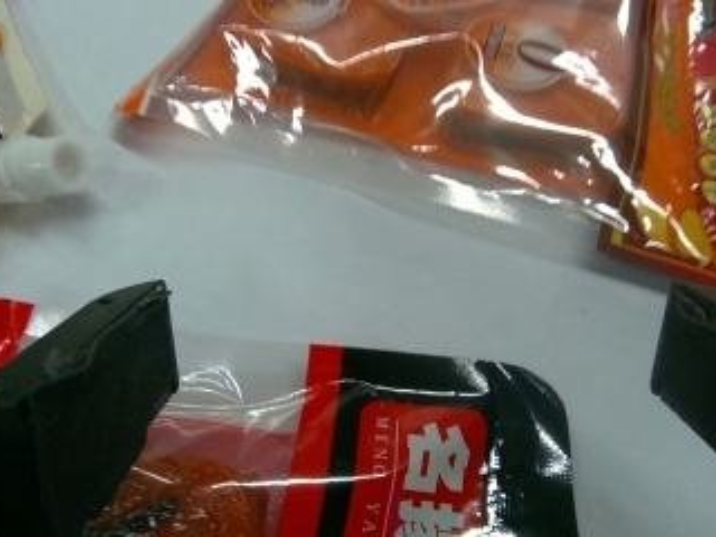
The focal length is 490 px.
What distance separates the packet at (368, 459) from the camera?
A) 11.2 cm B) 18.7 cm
A) 11.2 cm
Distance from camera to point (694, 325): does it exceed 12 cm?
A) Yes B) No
B) No
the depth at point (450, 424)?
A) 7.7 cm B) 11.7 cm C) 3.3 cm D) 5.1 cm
B) 11.7 cm
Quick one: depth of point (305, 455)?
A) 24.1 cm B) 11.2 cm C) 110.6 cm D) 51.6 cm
B) 11.2 cm
